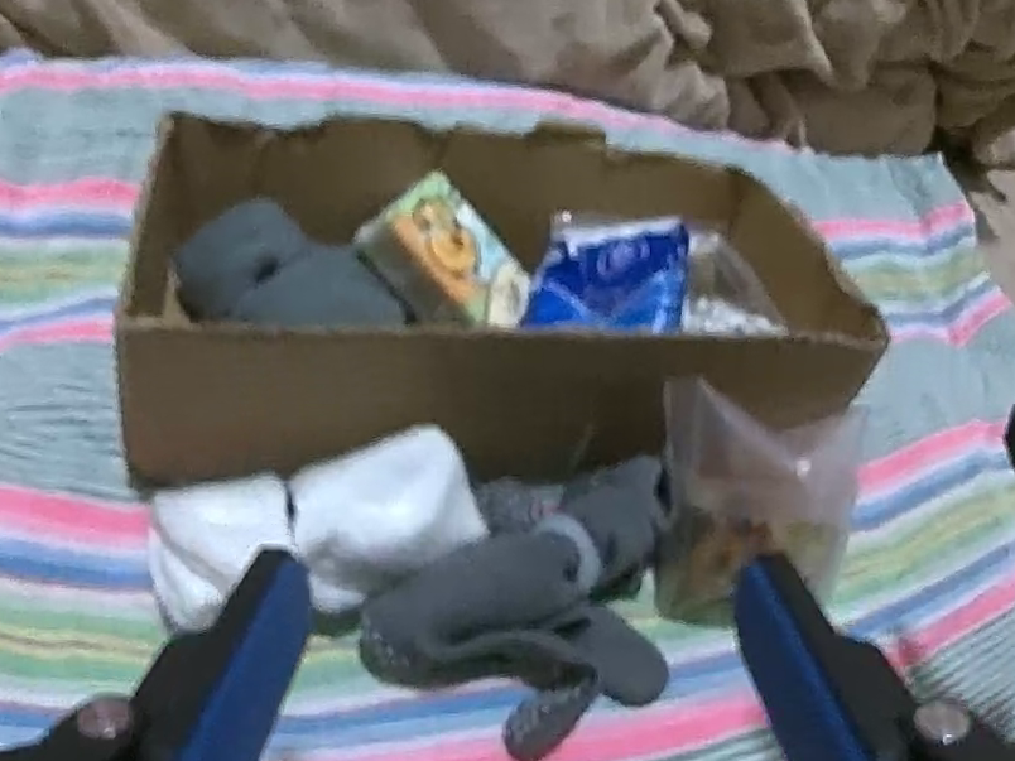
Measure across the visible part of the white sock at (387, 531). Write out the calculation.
Physical size ~ 3.6 cm
Endpoints: (357, 450), (405, 577)
Size in the image = sqrt((405 - 357)**2 + (577 - 450)**2) = 136 px
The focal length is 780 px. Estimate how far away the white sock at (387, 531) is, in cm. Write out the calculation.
Depth = focal length * physical size / size in the image = 780 * 3.6 / 136 = 20.6 cm
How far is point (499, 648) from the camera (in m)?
0.198
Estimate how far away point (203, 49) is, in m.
0.404
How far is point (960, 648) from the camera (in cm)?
27.2
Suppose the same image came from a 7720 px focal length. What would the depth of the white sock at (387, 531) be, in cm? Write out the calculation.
Depth = focal length * physical size / size in the image = 7720 * 3.6 / 136 = 204.4 cm
